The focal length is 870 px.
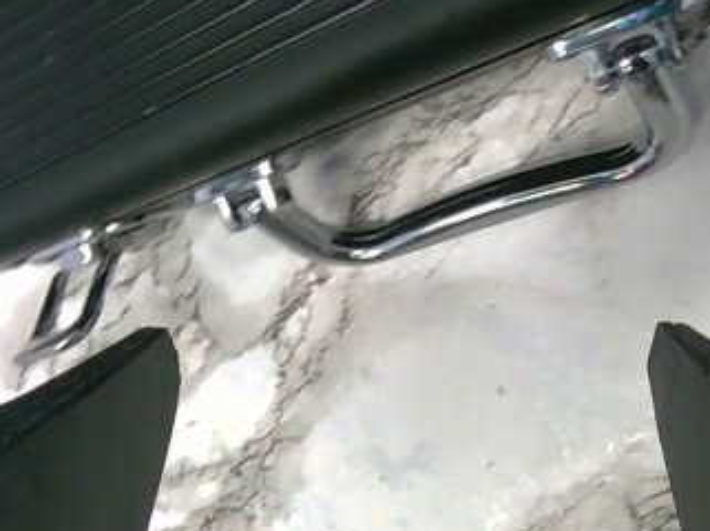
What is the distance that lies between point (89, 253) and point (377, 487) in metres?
0.11

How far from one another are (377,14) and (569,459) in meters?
0.14

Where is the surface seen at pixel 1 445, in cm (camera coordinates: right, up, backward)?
(-3.8, -1.9, -9.8)

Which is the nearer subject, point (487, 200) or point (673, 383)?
point (673, 383)

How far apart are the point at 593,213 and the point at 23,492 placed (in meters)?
0.15

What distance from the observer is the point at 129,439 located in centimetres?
13.0

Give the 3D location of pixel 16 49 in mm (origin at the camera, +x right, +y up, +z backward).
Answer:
(-77, 49, -204)

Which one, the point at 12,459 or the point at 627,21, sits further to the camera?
the point at 627,21

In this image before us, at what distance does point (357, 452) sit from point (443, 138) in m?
0.10

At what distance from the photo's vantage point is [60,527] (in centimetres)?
10.9

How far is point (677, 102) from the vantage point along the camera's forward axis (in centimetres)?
17.6

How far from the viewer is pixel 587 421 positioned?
0.753 ft

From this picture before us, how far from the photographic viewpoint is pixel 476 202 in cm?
21.8

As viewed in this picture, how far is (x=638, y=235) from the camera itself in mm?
208

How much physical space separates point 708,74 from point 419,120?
0.07 m

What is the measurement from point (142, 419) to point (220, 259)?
14.3cm

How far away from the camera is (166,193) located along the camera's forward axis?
0.20m

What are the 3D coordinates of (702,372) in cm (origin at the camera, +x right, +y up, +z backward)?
(4.7, -1.5, -11.5)

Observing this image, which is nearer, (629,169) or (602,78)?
(602,78)

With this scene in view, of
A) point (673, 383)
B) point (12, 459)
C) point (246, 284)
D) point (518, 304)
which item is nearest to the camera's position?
point (12, 459)

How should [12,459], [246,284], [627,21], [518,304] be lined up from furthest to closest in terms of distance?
1. [246,284]
2. [518,304]
3. [627,21]
4. [12,459]

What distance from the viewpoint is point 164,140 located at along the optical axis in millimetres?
191

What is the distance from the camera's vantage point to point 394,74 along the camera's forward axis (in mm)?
163
